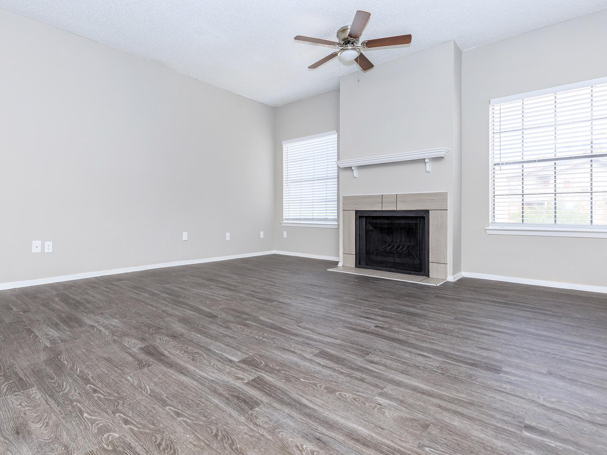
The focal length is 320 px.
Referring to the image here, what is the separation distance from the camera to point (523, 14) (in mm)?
3258

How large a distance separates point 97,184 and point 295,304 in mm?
2817

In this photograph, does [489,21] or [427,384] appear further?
[489,21]

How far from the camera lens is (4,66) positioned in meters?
2.98

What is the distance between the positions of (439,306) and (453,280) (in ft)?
3.98

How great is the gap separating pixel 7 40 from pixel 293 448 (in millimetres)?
4314

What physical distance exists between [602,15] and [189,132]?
4.84 meters

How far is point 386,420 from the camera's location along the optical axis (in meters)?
1.18

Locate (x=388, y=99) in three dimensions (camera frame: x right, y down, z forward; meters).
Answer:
(1.10, -1.66, 4.17)

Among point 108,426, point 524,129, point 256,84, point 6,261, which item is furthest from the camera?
point 256,84

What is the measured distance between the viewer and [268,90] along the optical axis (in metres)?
5.18

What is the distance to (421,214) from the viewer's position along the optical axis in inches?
156

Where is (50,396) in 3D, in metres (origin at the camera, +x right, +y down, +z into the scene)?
(-1.04, 0.69, 1.27)

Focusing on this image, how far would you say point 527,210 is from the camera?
3631mm

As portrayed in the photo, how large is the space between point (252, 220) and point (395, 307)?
11.6ft

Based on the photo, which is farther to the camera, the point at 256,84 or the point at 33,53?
the point at 256,84

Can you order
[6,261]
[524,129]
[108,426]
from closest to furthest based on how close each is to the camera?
[108,426] → [6,261] → [524,129]

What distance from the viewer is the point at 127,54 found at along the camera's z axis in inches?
154

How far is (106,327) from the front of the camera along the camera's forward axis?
206cm

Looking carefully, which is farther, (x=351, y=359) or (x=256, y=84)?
(x=256, y=84)

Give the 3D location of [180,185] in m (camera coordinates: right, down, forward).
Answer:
(-1.78, -0.62, 4.54)

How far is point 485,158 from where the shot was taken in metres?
3.83

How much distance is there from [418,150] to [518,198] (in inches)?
47.6
